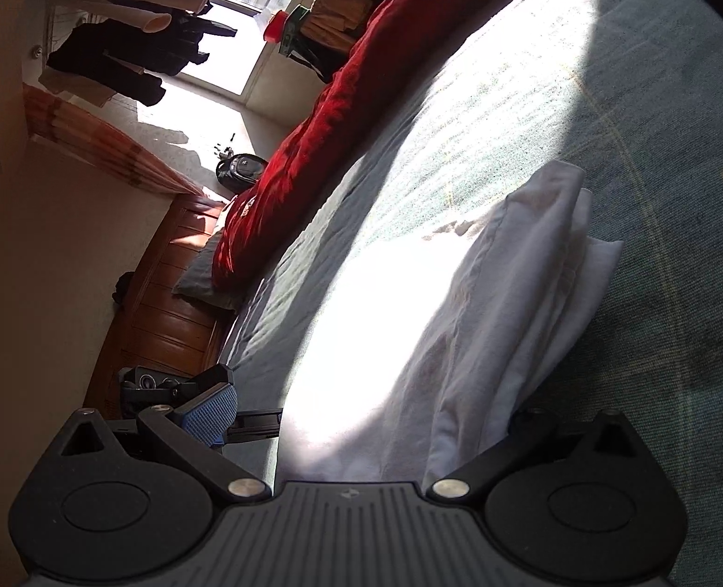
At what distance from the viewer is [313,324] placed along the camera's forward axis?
48.7 centimetres

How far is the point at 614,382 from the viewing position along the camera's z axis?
11.6 cm

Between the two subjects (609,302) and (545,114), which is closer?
(609,302)

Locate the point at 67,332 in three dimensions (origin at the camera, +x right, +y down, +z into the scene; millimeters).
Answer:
(-1356, 161, 1177)

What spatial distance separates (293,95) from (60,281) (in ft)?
6.43

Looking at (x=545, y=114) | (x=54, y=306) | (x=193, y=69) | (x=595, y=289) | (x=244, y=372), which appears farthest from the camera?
(x=193, y=69)

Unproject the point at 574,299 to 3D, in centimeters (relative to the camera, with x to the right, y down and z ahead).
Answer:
(7.5, 0.1, 10.7)

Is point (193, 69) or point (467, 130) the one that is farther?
point (193, 69)

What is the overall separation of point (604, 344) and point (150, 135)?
2562 mm

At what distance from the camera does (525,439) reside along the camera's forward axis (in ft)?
0.24

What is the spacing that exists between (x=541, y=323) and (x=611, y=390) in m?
0.06

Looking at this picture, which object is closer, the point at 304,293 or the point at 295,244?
the point at 304,293

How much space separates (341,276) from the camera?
462mm

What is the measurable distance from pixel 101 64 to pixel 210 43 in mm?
1028

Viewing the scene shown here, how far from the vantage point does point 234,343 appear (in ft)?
3.60

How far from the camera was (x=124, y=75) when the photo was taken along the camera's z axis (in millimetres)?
1237

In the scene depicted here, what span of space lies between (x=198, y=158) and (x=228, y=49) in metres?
0.92

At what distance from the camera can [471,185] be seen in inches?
10.77

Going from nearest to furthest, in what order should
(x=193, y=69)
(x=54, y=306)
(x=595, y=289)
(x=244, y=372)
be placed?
(x=595, y=289) → (x=244, y=372) → (x=54, y=306) → (x=193, y=69)

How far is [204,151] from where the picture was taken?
2052 millimetres

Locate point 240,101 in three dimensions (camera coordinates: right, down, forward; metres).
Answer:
(-0.940, -1.539, 2.351)

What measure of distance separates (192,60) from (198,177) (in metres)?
0.77

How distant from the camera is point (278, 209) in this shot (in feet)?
3.08
